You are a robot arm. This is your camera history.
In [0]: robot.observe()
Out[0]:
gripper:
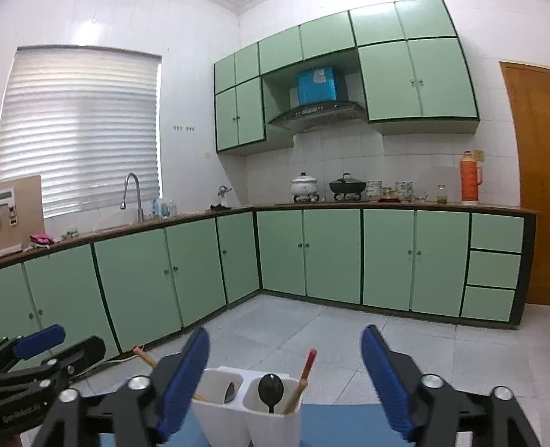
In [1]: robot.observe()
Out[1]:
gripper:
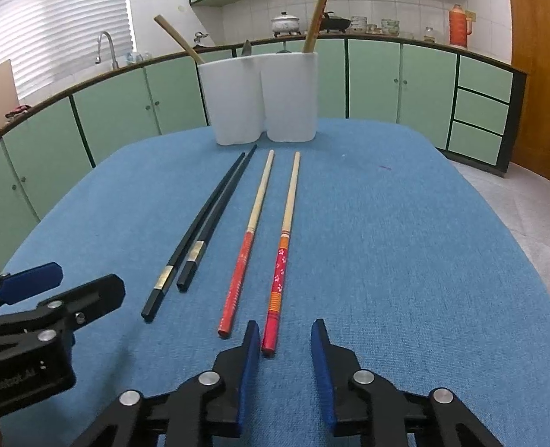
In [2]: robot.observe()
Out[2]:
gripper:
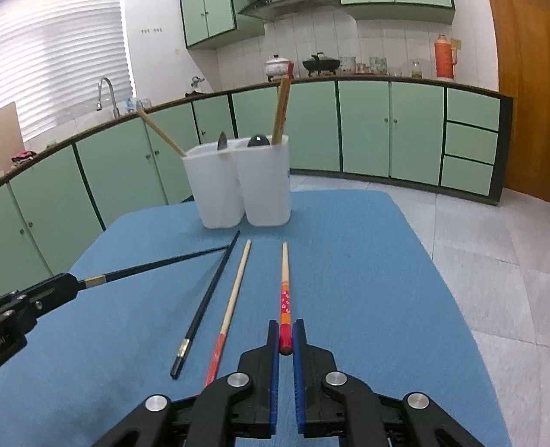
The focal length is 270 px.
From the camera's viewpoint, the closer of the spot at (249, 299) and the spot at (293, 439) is the spot at (293, 439).
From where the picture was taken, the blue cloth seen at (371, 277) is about 27 cm away.
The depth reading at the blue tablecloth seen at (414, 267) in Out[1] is 15 cm.
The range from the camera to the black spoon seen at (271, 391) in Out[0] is 30 cm.
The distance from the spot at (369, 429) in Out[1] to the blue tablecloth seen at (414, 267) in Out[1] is 12 cm.
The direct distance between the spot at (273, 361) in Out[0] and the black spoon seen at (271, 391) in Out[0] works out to 112 cm.
